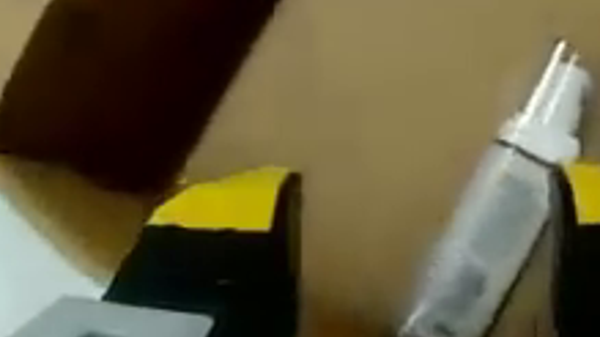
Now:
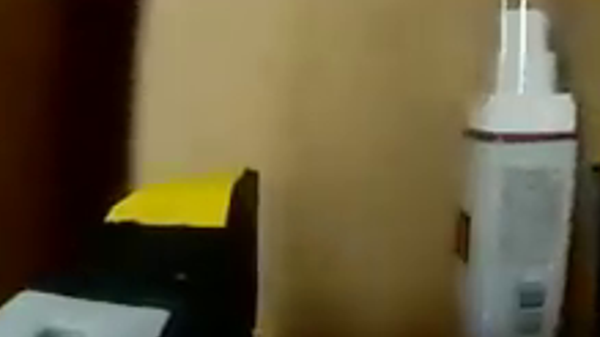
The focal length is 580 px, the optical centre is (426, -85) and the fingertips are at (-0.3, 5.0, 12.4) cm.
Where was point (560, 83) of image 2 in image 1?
[577, 131]
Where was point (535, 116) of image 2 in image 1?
[546, 146]
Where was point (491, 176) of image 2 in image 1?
[489, 181]
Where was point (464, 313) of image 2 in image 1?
[416, 288]
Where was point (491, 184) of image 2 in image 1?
[486, 188]
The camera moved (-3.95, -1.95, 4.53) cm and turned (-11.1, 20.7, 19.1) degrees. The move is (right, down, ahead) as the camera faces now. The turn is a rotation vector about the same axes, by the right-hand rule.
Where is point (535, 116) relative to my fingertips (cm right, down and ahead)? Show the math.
In image 1: (546, 146)
Lens distortion: large, but it mostly cancels out here
With the camera's turn undone = (546, 146) rotated by (11.1, -20.7, -19.1) degrees = (383, 7)
Disparity in x = 383 - 535 = -152 px
Pixels from centre = 383 - 426 = -43 px
Depth = (focal length * move right - pixels from centre * move ahead) / disparity = (580 * (-3.95) - (-43) * 4.53) / (-152) = (-2291 - (-194.79)) / (-152) = -2096.21 / (-152) = 13.8 cm
Right of the camera ~ 2.7 cm
Down from the camera ~ 5.1 cm
From the fingertips = (right, down, depth) - fingertips = (2.7, 5.1, 13.8) - (-0.3, 5.0, 12.4) = (3.0, 0.1, 1.4) cm
If I closed now, would that point be between the fingertips? maybe
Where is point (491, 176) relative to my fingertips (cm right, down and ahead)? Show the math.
In image 1: (489, 181)
Lens distortion: large, but it mostly cancels out here
With the camera's turn undone = (489, 181) rotated by (11.1, -20.7, -19.1) degrees = (344, 57)
Disparity in x = 344 - 491 = -147 px
Pixels from centre = 344 - 426 = -82 px
Depth = (focal length * move right - pixels from centre * move ahead) / disparity = (580 * (-3.95) - (-82) * 4.53) / (-147) = (-2291 - (-371.46)) / (-147) = -1919.54 / (-147) = 13.1 cm
Right of the camera ~ 1.6 cm
Down from the camera ~ 6.4 cm
From the fingertips = (right, down, depth) - fingertips = (1.6, 6.4, 13.1) - (-0.3, 5.0, 12.4) = (1.9, 1.4, 0.7) cm
If I closed now, would that point be between the fingertips? maybe
